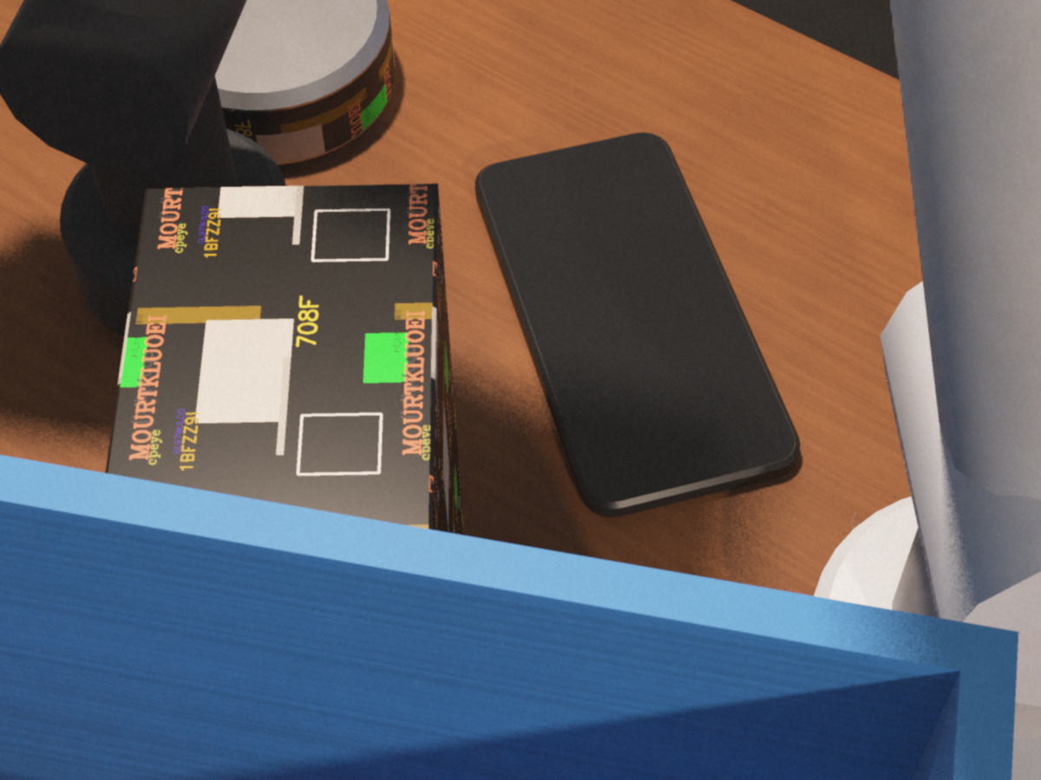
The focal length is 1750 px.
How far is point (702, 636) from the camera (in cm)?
26.4
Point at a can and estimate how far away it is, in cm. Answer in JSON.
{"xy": [306, 74], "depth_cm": 58.6}
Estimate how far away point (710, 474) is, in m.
0.526
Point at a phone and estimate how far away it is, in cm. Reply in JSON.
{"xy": [633, 326], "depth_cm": 55.8}
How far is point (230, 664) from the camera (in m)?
0.308
